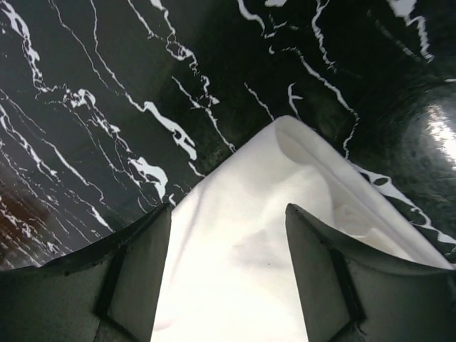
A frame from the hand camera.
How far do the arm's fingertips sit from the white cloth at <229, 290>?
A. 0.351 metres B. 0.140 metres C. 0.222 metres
B. 0.140 metres
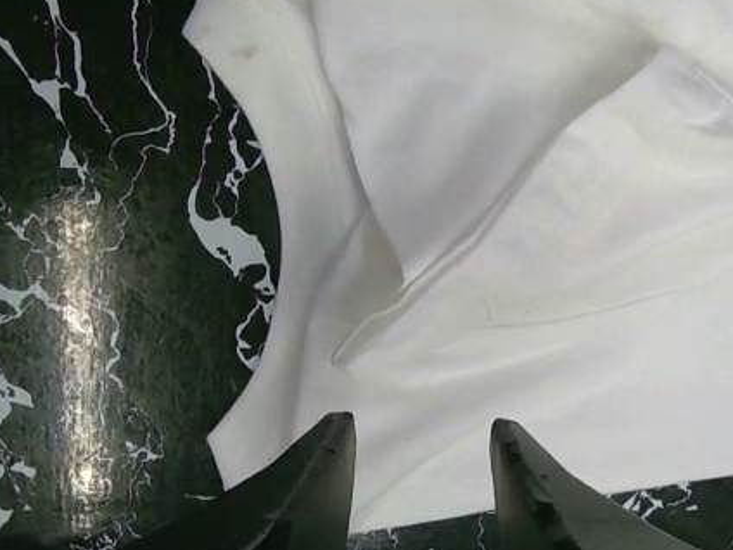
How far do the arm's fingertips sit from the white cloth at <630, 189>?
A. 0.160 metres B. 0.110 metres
A. 0.160 metres
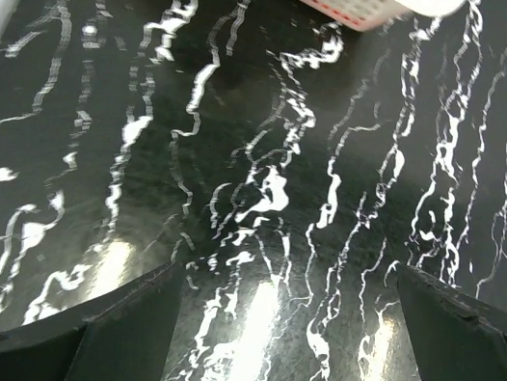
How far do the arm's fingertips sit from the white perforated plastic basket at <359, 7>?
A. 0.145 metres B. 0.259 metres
B. 0.259 metres
